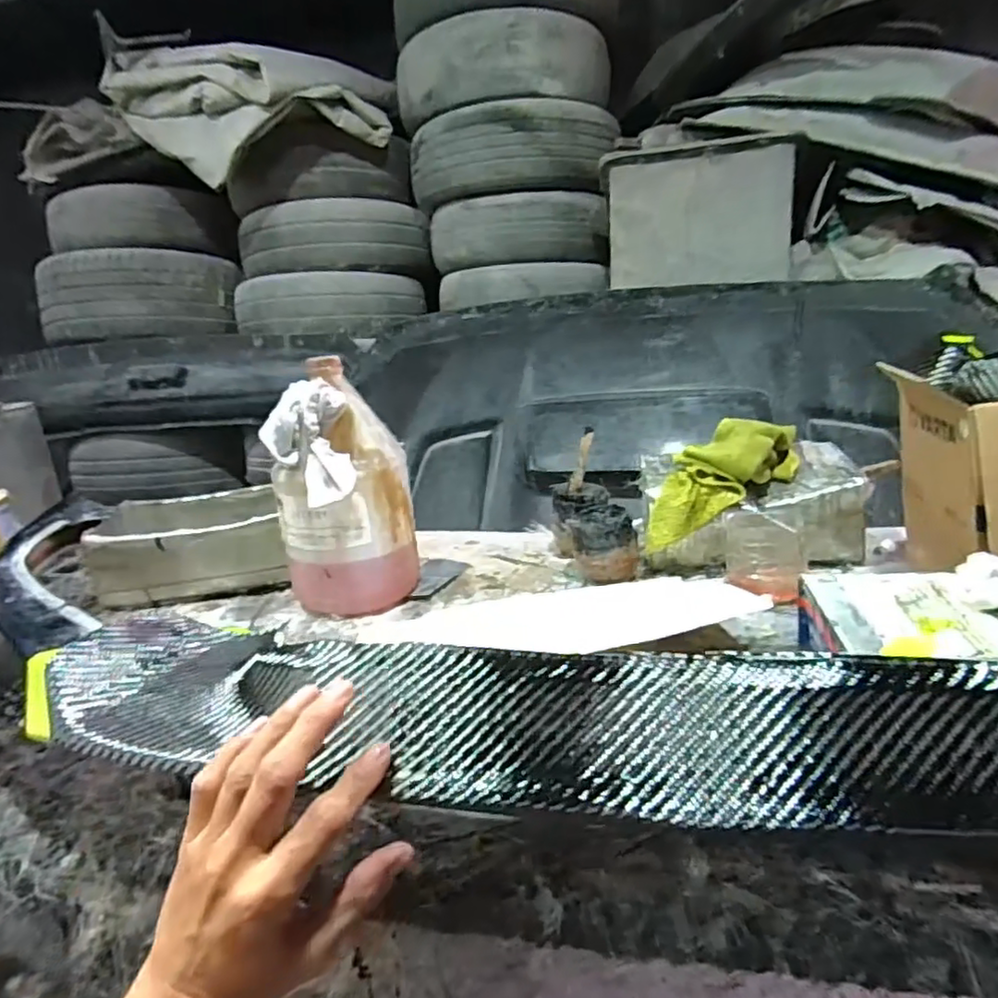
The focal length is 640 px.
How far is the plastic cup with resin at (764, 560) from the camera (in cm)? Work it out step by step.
Opposite edges: (760, 510), (761, 595)
True size ≈ 8.9 cm
Size in pixels = √((761 − 760)² + (595 − 510)²) = 85 px
Depth = focal length × true size / size in pixels = 640 × 8.9 / 85 = 67.0 cm
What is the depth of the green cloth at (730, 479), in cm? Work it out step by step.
Opposite edges: (647, 512), (796, 430)
True size ≈ 19.6 cm
Size in pixels = √((796 − 647)² + (512 − 430)²) = 170 px
Depth = focal length × true size / size in pixels = 640 × 19.6 / 170 = 73.8 cm
